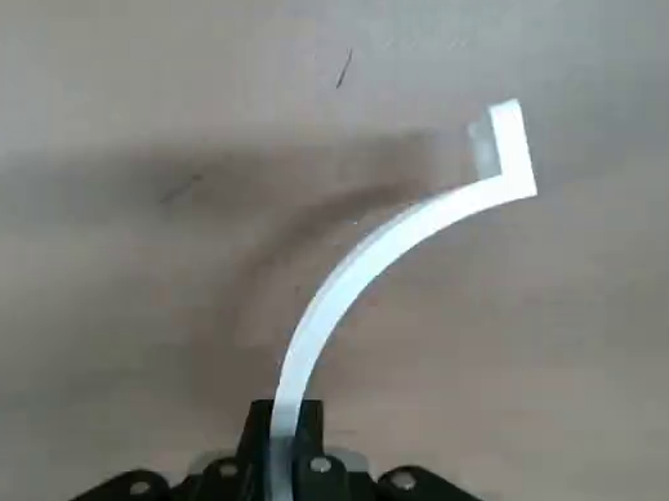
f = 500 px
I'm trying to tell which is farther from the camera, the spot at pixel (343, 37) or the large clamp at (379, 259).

the spot at pixel (343, 37)

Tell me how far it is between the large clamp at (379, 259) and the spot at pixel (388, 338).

about 4.2 in

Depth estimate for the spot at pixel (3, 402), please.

about 9.4 in

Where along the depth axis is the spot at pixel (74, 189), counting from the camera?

about 8.4 in

